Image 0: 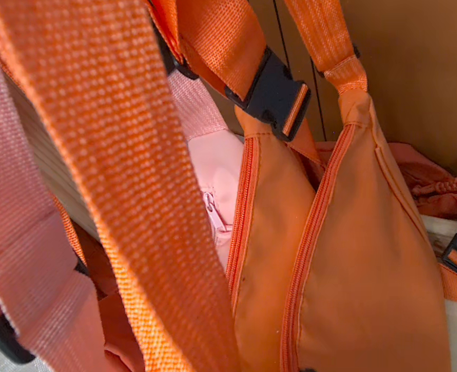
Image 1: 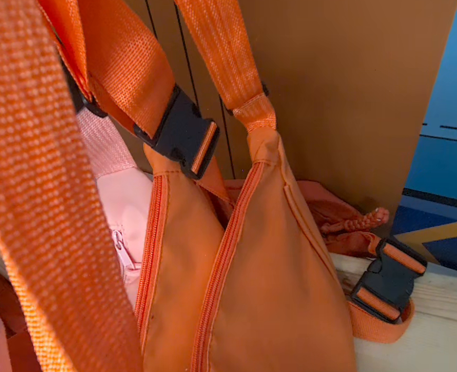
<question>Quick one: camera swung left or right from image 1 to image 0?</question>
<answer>left</answer>
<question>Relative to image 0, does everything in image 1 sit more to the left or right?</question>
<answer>left</answer>
